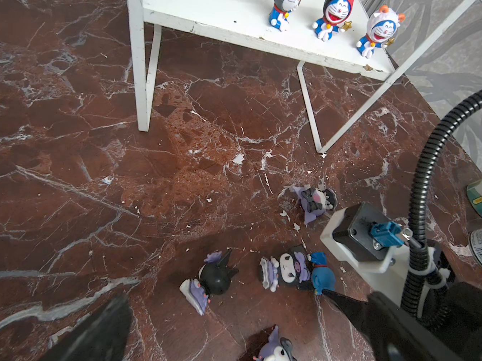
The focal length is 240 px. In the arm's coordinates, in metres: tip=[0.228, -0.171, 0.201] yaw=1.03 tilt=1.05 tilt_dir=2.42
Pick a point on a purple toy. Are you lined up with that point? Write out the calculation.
Purple toy: pixel (317, 200)
Where the gripper would land if it went straight down: (189, 322)
Error right in the image ≈ 0.155 m
Error up in the image ≈ 0.135 m
Image right, in the arm's axes = (cos(yaw), sin(yaw)) = (cos(1.03), sin(1.03)) = (0.515, 0.857)
Image up, in the arm's axes = (-sin(yaw), cos(yaw)) = (-0.857, 0.515)
Move = error right × image right + error up × image up = 0.155 × (0.515, 0.857) + 0.135 × (-0.857, 0.515) = (-0.036, 0.202) m
Target = tip + move = (0.228, -0.171) + (-0.036, 0.202) = (0.192, 0.031) m
Distance to move = √((-0.036)² + 0.202²) = 0.205 m
Lined up (within 0.02 m)? 0.205 ≥ 0.02, so no
